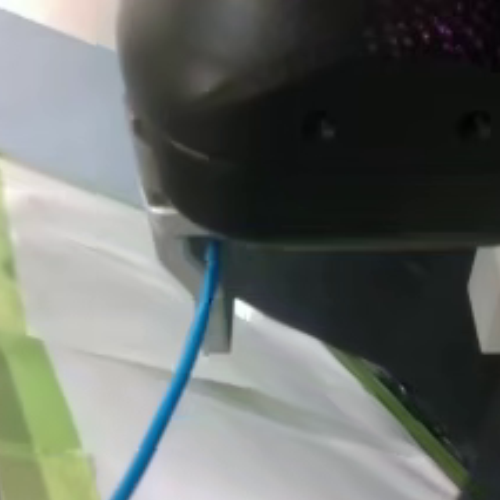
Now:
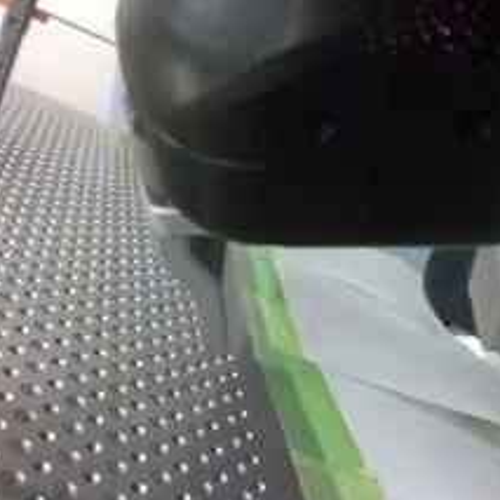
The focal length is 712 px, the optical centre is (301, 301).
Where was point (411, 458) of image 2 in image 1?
[139, 431]
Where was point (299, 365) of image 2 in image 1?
[18, 343]
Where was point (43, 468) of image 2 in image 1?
out of view
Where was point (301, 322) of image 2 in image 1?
[33, 296]
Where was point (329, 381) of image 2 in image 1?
[56, 358]
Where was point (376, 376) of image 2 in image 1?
[115, 349]
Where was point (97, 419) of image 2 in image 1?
out of view
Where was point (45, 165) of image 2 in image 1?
out of view
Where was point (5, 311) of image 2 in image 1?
out of view
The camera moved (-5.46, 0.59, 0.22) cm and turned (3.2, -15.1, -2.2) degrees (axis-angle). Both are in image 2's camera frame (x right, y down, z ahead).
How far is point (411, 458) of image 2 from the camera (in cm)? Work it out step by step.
In image 1: (139, 431)
Lens distortion: small
Corrected for the turn = (139, 431) rotated by (-3.2, 15.1, 2.2) degrees = (323, 466)
Disparity in x = 323 - 411 = -88 px
Pixels from centre = 323 - 301 = 22 px
Depth = (focal length * move right - pixels from centre * move ahead) / disparity = (712 * (-5.46) - 22 * 0.22) / (-88) = (-3887.52 - 4.84) / (-88) = -3892.36 / (-88) = 44.2 cm
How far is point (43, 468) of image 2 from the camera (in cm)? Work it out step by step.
In image 1: out of view, so can't triangulate
Depth by eye ≈ 28.6 cm
